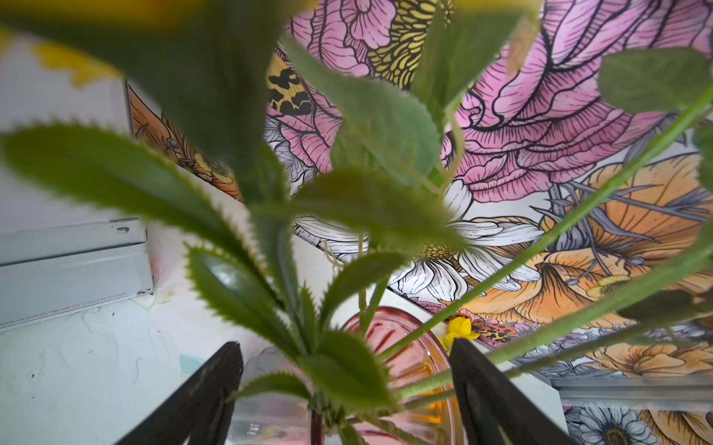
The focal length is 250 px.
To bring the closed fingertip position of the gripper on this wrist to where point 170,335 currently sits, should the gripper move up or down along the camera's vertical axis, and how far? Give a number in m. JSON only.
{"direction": "down", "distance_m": 0.067}

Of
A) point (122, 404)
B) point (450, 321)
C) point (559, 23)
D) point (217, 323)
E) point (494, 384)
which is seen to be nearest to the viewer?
point (494, 384)

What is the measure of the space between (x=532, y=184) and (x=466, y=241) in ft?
0.334

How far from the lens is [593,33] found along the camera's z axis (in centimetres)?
16.1

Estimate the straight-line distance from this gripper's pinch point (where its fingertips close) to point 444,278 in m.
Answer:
0.337

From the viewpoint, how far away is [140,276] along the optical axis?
0.218 metres

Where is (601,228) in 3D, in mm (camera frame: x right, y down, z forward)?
(267, 14, 264)

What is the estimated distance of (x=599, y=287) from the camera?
32.6 cm

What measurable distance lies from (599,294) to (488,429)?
0.390m

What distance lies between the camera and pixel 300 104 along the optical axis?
0.789ft

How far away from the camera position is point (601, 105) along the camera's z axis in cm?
18.6

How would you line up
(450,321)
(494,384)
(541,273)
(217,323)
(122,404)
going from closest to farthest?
(494,384) → (122,404) → (217,323) → (541,273) → (450,321)

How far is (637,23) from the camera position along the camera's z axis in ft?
0.503

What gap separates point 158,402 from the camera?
233mm

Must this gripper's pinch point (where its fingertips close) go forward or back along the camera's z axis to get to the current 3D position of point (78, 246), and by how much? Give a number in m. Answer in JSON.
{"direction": "forward", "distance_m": 0.054}

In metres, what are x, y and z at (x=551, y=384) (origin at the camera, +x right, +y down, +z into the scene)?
(0.468, 0.367, 0.577)

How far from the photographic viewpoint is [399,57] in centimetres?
19.5

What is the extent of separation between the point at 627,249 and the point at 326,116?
1.157ft

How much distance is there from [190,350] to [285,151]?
22.4cm

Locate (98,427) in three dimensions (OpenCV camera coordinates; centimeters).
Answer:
(-20.9, 16.7, 20.9)

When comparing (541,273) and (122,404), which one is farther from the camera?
(541,273)

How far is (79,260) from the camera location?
160mm

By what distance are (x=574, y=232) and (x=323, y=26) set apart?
31.9 cm

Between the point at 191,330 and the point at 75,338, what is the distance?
0.090 meters

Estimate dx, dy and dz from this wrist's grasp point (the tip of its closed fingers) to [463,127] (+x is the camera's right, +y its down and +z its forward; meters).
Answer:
(0.101, -0.124, 0.126)

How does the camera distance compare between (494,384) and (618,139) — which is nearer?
(494,384)
